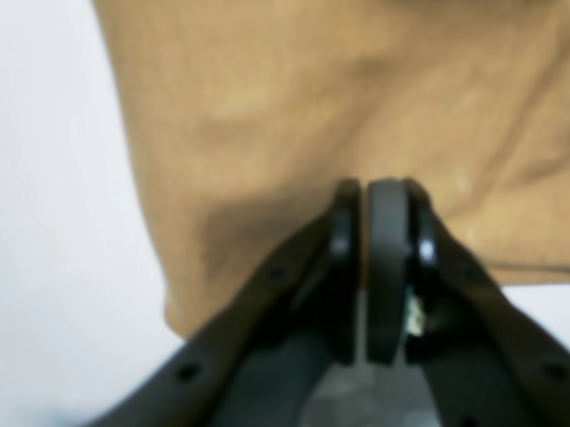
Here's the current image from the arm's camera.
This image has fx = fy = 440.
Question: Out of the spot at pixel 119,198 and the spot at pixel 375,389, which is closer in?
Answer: spot at pixel 119,198

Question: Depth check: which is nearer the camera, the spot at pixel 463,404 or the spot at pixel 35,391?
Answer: spot at pixel 463,404

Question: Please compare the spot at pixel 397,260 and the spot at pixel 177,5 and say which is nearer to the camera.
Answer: spot at pixel 397,260

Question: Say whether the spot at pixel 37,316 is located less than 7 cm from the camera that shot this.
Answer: no

